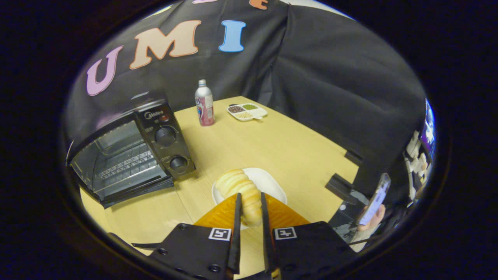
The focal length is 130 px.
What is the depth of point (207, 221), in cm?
7.9
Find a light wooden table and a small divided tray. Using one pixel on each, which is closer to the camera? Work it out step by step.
Light wooden table: at (272, 143), depth ~ 39.3 cm
Small divided tray: at (247, 111), depth ~ 54.6 cm
Compare the depths: 39.3 < 54.6
Answer: light wooden table
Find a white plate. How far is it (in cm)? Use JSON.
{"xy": [268, 183], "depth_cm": 27.2}
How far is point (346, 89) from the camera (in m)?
0.481
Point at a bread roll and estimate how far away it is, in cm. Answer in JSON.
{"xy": [242, 192], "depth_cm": 14.4}
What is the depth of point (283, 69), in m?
0.690
